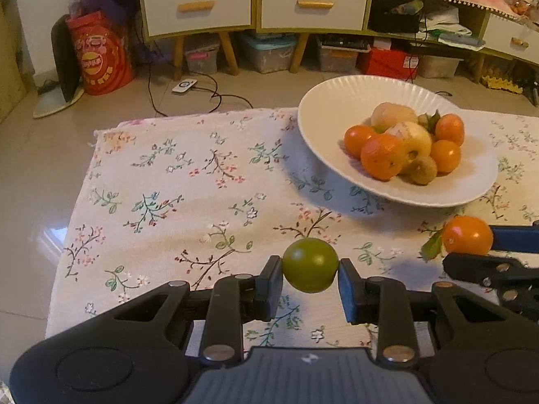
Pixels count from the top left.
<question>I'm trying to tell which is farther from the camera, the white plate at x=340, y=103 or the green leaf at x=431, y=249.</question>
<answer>the white plate</answer>
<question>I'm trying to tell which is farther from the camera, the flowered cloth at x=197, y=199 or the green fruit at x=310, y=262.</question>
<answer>the flowered cloth</answer>
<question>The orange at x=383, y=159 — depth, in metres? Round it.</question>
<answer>0.24 m</answer>
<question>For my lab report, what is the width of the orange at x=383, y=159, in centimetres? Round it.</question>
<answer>4 cm</answer>
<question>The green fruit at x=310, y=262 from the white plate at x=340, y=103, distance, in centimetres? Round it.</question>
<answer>23 cm</answer>
